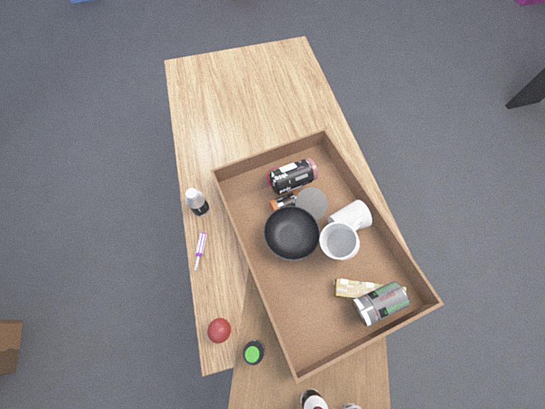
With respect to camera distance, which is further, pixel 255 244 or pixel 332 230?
pixel 255 244

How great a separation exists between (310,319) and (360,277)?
0.181m

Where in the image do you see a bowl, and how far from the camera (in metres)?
(291,233), 0.765 metres

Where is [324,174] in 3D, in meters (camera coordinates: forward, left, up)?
(0.874, -0.175, 0.099)

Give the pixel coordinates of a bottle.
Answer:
[253, 352]

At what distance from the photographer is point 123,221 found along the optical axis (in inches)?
58.57

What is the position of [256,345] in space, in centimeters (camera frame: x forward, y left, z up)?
(58.8, 3.6, -31.9)

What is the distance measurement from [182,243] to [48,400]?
0.854 m

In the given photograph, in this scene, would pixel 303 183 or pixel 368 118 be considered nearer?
pixel 303 183

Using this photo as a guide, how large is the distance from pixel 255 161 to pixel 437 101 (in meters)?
1.690

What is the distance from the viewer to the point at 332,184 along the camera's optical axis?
85.8 cm

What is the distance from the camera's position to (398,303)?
0.615 metres

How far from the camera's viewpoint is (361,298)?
64.2cm

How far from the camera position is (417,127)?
1.756 meters

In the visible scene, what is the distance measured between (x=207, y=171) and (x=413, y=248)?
116.7cm

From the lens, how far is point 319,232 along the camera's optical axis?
73.0cm

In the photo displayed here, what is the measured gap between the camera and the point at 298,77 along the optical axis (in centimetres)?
107.5

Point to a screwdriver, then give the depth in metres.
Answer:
(199, 248), 0.757 metres

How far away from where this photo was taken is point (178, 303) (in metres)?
1.302

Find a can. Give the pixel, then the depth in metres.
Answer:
(381, 303), 0.616 metres

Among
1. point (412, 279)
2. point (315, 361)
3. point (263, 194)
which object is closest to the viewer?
point (315, 361)
